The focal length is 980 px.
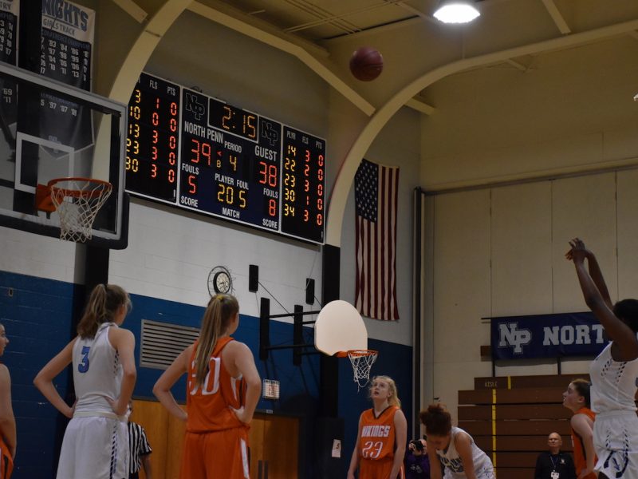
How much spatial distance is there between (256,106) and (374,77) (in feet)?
8.56

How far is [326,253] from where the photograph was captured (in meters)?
15.6

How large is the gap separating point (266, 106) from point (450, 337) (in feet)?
18.2

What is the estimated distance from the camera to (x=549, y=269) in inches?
662

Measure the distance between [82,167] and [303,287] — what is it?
5.29 meters

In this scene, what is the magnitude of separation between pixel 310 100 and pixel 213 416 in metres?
10.8

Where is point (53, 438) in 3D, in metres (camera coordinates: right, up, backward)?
(-3.07, -2.31, -11.39)

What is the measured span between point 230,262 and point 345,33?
177 inches

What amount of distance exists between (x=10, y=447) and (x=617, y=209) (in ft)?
39.9

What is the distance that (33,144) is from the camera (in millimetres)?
9761

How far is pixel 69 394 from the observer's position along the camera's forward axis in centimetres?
1143

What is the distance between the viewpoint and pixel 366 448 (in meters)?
10.1

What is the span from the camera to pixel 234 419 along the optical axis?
5609mm

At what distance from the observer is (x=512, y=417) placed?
639 inches

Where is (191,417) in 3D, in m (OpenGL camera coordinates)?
(-0.74, -1.04, -5.73)

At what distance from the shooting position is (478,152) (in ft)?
58.4

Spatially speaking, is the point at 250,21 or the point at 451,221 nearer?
the point at 250,21

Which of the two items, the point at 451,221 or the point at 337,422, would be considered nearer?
the point at 337,422

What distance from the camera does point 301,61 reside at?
629 inches

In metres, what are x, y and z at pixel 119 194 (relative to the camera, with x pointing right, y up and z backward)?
(-2.04, 0.46, -10.02)

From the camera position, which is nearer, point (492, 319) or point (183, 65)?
point (183, 65)
